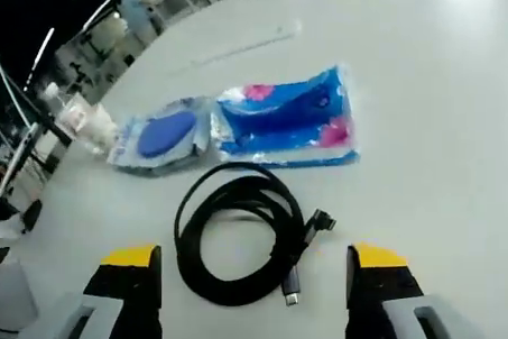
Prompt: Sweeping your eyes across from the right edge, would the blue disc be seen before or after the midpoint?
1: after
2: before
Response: 1

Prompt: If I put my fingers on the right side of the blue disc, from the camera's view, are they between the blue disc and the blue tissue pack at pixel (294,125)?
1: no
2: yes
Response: 2

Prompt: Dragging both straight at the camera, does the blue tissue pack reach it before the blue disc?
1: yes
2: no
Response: 1

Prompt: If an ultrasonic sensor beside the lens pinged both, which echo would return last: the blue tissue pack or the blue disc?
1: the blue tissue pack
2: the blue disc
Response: 2

